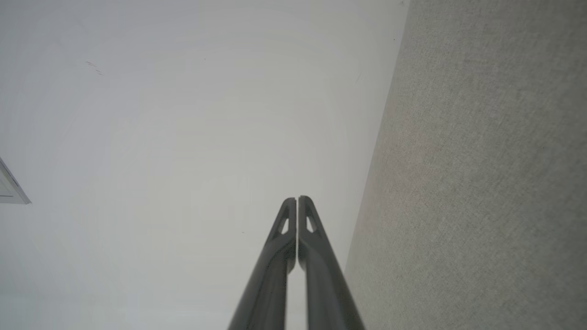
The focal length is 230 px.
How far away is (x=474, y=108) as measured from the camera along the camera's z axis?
0.170 m

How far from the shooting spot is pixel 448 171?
0.651 feet

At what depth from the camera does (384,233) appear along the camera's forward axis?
34.0 cm

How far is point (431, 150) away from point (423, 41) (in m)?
0.126

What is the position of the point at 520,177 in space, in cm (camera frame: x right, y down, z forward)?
(14.0, 0.8, 13.4)

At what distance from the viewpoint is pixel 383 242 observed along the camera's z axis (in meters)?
0.339

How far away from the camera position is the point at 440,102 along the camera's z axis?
0.213m

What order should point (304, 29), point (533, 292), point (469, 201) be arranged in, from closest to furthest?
point (533, 292), point (469, 201), point (304, 29)

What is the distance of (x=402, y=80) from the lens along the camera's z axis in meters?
0.299

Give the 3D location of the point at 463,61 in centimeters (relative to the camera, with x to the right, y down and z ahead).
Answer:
(14.2, -8.5, 18.2)

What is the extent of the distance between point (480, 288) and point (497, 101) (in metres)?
0.135

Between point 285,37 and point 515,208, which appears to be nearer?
point 515,208

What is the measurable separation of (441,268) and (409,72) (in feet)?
0.736

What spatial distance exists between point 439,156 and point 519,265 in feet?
0.347

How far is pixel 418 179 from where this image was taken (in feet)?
0.806

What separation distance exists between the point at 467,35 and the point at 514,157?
10.9cm

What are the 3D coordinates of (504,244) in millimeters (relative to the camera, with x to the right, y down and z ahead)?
(140, 53, 144)

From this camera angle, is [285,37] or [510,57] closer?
[510,57]

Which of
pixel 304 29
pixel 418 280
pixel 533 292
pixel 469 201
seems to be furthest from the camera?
pixel 304 29

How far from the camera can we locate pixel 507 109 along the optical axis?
142mm

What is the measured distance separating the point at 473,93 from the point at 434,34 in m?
0.096

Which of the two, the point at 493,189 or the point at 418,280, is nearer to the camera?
the point at 493,189

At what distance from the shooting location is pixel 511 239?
0.140 m
